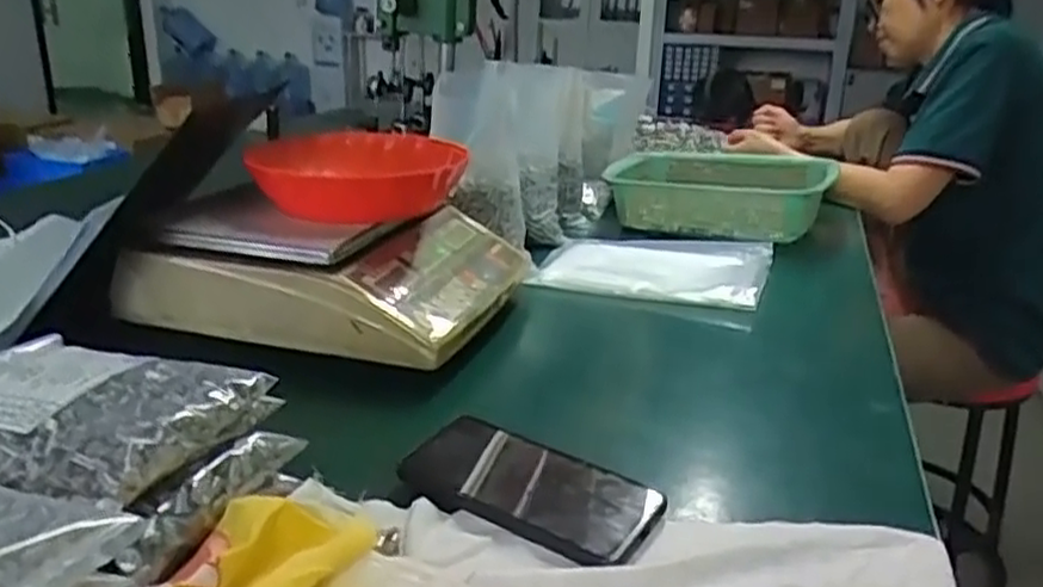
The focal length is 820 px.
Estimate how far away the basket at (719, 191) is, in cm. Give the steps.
Edges: (601, 175), (830, 187)
True size across the line of sight ~ 32.6 cm
Size in the image = sqrt((830 - 601)**2 + (187 - 175)**2) = 229 px
Distance = focal length * true size / size in the image = 820 * 32.6 / 229 = 116.7 cm
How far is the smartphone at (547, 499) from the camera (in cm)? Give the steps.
Edges: (415, 448), (646, 540)
True size across the line of sight ~ 15.9 cm
Size in the image = sqrt((646 - 415)**2 + (540 - 448)**2) = 249 px
Distance = focal length * true size / size in the image = 820 * 15.9 / 249 = 52.4 cm
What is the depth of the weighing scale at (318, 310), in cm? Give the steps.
Edges: (111, 313), (530, 273)
True size across the line of sight ~ 42.2 cm
Size in the image = sqrt((530 - 111)**2 + (313 - 273)**2) = 421 px
Distance = focal length * true size / size in the image = 820 * 42.2 / 421 = 82.2 cm
